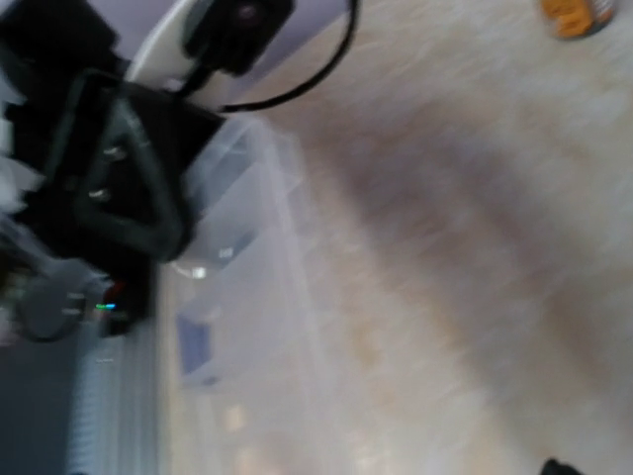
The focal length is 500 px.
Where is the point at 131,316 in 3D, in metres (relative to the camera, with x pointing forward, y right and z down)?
(0.481, -0.179, 0.077)

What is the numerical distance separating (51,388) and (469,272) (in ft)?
1.566

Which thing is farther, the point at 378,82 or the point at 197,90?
the point at 378,82

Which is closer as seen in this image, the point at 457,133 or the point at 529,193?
the point at 529,193

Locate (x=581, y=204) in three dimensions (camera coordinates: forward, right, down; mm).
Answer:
(261, 150, -19)

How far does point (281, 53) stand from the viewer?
0.651 meters

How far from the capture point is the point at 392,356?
0.933ft

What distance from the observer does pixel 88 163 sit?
0.728ft

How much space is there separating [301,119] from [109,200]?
0.323 m

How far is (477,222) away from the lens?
30.0 centimetres

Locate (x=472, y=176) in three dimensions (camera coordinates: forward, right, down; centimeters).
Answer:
(32.3, 10.6, -4.0)

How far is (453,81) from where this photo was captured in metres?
0.390

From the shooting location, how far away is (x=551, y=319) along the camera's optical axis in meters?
0.237

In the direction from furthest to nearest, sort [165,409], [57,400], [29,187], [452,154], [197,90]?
1. [57,400]
2. [29,187]
3. [165,409]
4. [452,154]
5. [197,90]

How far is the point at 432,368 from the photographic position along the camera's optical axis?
0.264m

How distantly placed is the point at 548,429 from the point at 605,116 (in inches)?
7.57

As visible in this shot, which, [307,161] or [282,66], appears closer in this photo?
[307,161]

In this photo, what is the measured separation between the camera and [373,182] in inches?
14.99

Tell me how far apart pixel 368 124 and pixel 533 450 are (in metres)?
0.298

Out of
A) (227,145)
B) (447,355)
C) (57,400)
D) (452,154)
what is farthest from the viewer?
(57,400)

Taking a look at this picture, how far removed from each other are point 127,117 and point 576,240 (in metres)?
0.229

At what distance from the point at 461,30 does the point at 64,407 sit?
0.537 meters

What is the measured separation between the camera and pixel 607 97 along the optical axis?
0.942 ft
